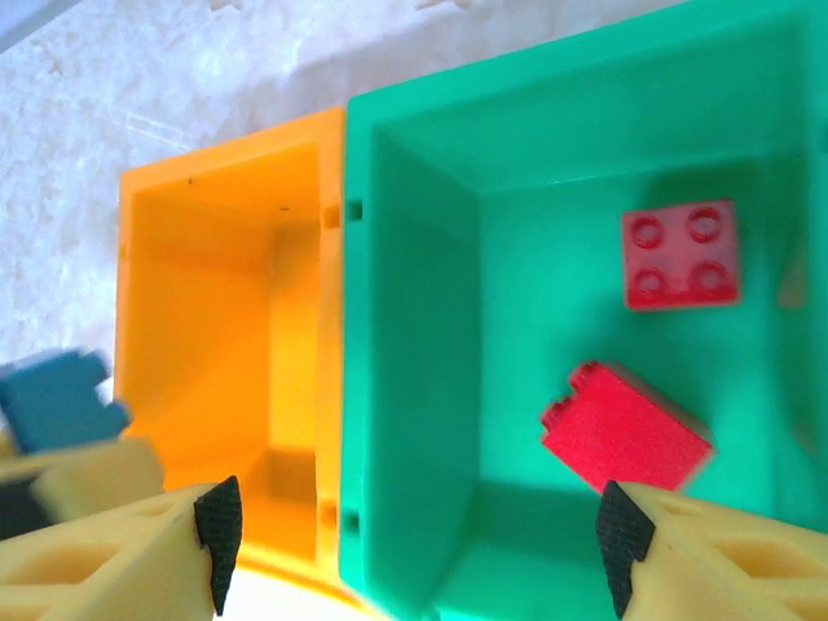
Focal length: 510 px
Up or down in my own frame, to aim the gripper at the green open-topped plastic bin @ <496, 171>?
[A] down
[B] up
B
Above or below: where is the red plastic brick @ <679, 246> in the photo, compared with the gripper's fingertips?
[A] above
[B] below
A
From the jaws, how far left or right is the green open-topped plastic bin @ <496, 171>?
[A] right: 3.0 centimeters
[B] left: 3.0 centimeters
A
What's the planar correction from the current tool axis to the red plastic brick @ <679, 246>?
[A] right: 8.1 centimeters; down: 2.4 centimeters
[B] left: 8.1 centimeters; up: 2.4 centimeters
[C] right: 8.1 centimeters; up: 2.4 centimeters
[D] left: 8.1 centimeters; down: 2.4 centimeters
C
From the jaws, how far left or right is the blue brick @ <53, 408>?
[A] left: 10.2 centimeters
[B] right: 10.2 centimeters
A
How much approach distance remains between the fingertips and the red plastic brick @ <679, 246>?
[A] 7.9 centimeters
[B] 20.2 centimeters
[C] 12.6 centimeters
A
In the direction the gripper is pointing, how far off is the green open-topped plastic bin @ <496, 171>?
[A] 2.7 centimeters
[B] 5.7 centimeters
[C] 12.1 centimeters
C
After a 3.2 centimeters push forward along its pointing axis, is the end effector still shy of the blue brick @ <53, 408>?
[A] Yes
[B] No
A
